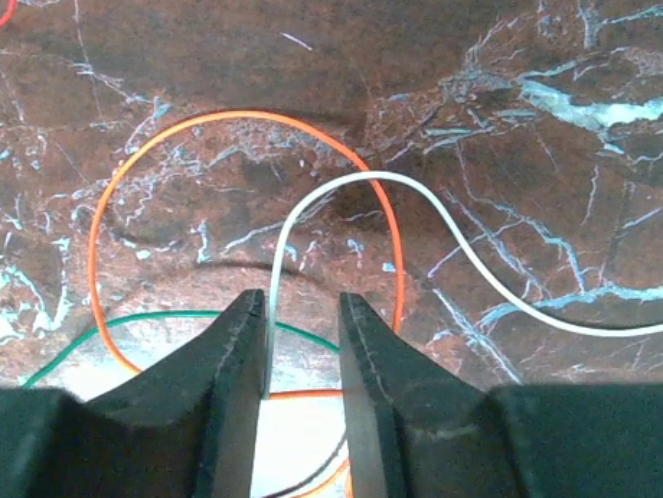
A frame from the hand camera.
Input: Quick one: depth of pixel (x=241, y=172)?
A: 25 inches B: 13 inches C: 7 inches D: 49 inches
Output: C
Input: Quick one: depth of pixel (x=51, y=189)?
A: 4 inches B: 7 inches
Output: B
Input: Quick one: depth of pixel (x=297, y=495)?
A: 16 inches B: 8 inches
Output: B
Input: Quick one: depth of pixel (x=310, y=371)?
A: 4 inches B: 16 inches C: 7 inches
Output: C
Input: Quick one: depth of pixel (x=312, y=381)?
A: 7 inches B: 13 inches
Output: A
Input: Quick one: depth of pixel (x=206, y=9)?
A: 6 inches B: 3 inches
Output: A
